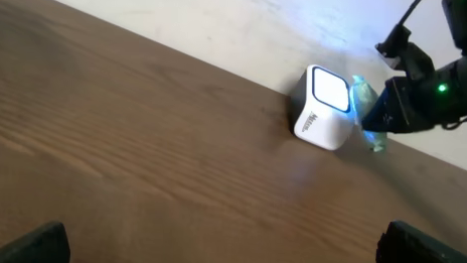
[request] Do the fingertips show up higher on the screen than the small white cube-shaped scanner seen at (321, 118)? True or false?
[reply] False
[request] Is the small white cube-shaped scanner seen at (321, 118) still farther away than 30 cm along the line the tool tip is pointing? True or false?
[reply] True
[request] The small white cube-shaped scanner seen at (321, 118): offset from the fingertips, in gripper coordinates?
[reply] Right: 15.3 cm, down: 14.0 cm, forward: 38.5 cm
